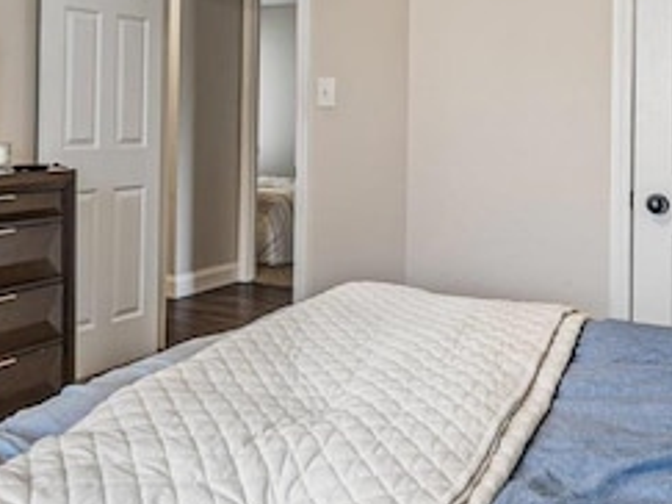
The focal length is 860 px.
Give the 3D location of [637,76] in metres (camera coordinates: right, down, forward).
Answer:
(0.99, -0.61, 3.07)

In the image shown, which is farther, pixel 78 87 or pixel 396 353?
pixel 78 87

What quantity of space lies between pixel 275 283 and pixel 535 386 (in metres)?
4.77

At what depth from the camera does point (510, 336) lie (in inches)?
68.5

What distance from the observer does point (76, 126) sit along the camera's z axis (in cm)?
362

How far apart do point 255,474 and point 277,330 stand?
1.98 feet

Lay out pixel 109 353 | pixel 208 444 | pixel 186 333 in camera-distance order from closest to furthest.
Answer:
1. pixel 208 444
2. pixel 109 353
3. pixel 186 333

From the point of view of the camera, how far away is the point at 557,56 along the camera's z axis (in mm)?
3157

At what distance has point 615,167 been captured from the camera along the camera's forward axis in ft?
10.3

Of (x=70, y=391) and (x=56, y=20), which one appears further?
(x=56, y=20)

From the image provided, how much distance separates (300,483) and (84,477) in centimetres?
26

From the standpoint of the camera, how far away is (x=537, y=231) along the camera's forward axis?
3259 millimetres

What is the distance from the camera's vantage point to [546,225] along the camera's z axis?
3245mm

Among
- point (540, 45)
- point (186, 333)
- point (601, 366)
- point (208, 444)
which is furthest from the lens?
point (186, 333)

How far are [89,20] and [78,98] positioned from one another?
36 cm

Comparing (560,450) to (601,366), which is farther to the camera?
(601,366)

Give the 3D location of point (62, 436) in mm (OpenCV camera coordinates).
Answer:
(-367, 244, 1133)

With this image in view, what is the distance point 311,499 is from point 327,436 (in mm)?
134

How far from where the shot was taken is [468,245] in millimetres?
3344

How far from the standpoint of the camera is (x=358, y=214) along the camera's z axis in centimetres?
375

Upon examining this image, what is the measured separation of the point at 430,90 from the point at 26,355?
5.88 ft

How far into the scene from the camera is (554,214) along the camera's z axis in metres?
3.23

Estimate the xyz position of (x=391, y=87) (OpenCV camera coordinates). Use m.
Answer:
(0.22, -0.70, 3.65)
